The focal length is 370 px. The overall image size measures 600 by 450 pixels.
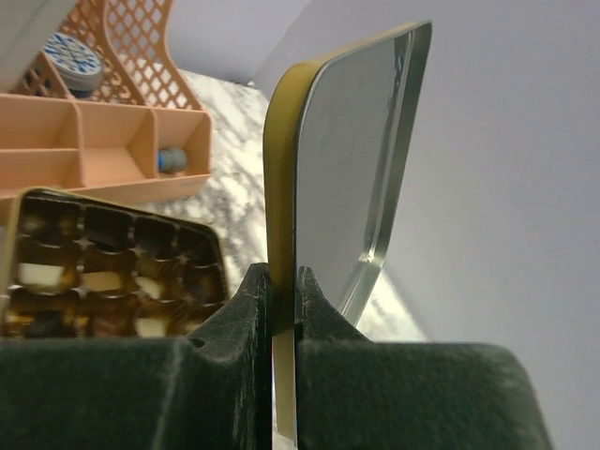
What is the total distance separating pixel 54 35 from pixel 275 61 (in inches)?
20.10

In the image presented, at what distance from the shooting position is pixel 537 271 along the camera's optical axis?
1.911 feet

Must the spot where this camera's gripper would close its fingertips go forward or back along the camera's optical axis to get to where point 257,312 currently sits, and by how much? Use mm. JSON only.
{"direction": "back", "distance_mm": 54}

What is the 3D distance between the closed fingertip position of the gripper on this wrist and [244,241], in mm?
362

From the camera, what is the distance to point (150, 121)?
0.390 meters

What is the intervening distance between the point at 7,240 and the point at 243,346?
0.874ft

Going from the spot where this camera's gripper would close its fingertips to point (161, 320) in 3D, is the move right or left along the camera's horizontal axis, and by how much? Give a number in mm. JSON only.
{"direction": "left", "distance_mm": 120}

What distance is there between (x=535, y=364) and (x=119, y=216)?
2.154ft

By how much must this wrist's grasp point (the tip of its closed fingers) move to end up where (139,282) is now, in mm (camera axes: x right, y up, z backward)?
(-144, -31, -185)

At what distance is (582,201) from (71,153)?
0.658m

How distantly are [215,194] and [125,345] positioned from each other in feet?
1.637

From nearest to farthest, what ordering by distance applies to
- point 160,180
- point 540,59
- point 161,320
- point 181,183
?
point 161,320
point 160,180
point 181,183
point 540,59

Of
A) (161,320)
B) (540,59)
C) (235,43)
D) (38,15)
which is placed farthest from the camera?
(235,43)

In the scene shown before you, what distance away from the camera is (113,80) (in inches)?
16.15

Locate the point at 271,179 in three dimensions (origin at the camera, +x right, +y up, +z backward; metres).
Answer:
(-0.008, 0.013, -0.099)

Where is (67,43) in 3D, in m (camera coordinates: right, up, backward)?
(-0.244, 0.191, -0.377)

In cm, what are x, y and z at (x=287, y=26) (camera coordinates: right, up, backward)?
(-3.3, 42.6, -77.3)

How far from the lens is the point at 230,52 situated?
0.746 metres

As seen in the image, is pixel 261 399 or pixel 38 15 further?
pixel 38 15

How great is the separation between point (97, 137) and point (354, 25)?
0.538m

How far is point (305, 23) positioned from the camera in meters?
0.759

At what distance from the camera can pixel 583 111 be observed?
1.718 ft

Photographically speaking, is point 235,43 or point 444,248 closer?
point 444,248

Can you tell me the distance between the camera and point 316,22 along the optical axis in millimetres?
745

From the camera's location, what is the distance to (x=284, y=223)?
0.348 ft

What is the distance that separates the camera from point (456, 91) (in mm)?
616

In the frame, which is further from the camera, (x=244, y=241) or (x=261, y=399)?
(x=244, y=241)
